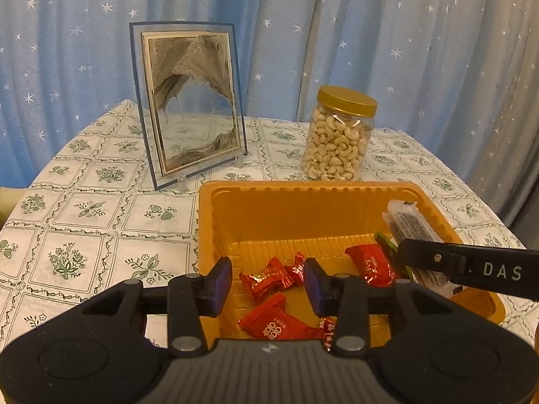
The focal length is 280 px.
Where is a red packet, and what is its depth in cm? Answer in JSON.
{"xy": [369, 258], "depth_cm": 26.9}
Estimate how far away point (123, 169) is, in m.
0.393
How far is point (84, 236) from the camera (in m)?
0.273
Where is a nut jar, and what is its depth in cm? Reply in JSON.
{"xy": [342, 124], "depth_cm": 38.5}
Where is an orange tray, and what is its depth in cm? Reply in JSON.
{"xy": [250, 223], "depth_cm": 30.2}
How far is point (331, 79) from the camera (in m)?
0.684
